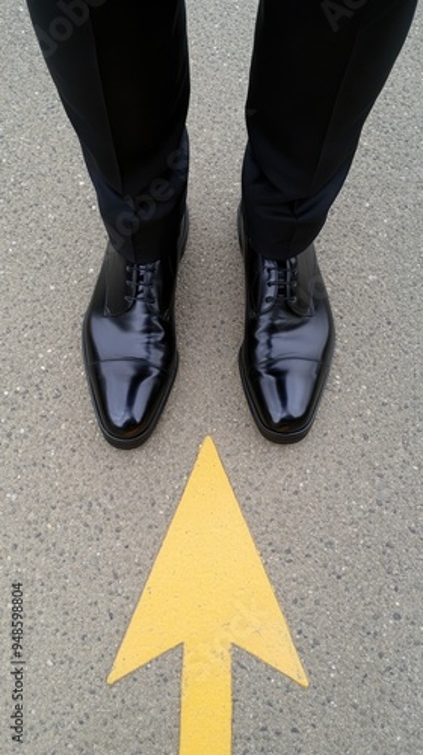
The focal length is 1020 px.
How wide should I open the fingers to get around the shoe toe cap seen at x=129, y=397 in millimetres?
86
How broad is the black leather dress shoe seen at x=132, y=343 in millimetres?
96
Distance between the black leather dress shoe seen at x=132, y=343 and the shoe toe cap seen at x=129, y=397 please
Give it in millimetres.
57
